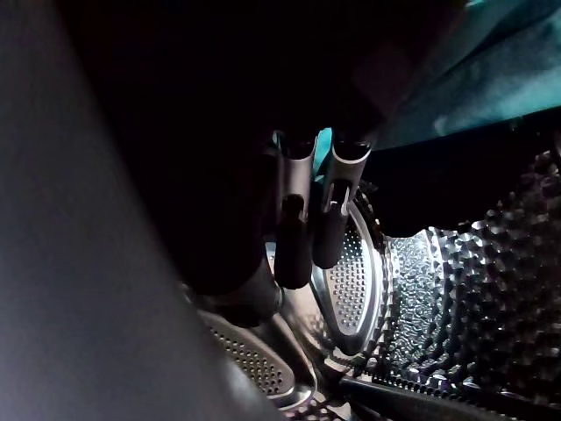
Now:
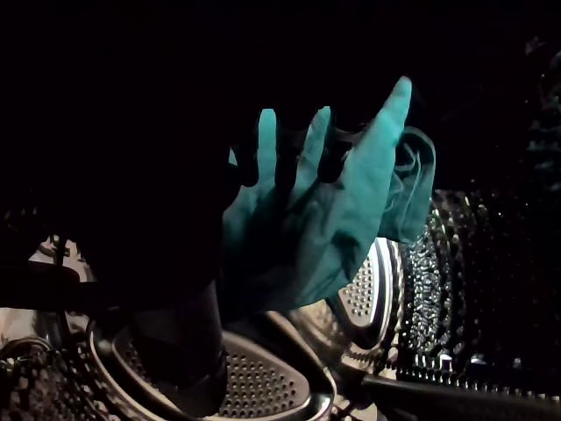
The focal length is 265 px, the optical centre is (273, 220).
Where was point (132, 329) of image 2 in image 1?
on the gripper
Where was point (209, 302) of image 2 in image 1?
on the gripper
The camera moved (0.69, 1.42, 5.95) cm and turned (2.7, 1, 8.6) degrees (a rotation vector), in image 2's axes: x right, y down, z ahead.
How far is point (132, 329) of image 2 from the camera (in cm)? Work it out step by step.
In image 1: it moves with the camera, so can't triangulate
Depth by eye ~ 6.1 cm
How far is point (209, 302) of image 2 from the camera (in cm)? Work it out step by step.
In image 1: it moves with the camera, so can't triangulate
Depth by eye ~ 6.2 cm
